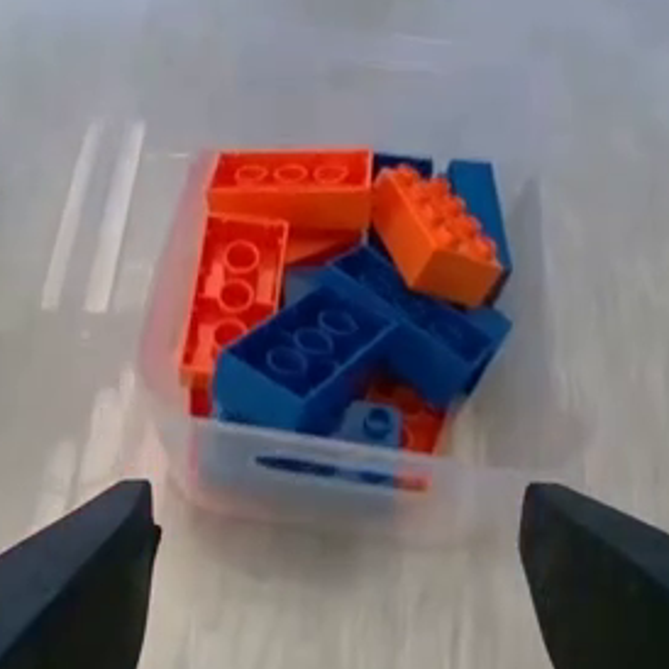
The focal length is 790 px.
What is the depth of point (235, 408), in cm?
24.6
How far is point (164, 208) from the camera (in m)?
0.38
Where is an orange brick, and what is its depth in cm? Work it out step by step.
Location: (440, 247)
Edges: (395, 260), (467, 214)
Apparent size = sqrt((467 - 395)**2 + (260 - 214)**2) = 85 px
Physical size ~ 3.3 cm
Distance = focal length * physical size / apparent size = 790 * 3.3 / 85 = 30.7 cm
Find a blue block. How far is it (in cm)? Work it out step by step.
Location: (445, 343)
Edges: (329, 262), (476, 379)
Apparent size = sqrt((476 - 329)**2 + (379 - 262)**2) = 188 px
Physical size ~ 6.8 cm
Distance = focal length * physical size / apparent size = 790 * 6.8 / 188 = 28.6 cm
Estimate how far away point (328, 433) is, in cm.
26.3
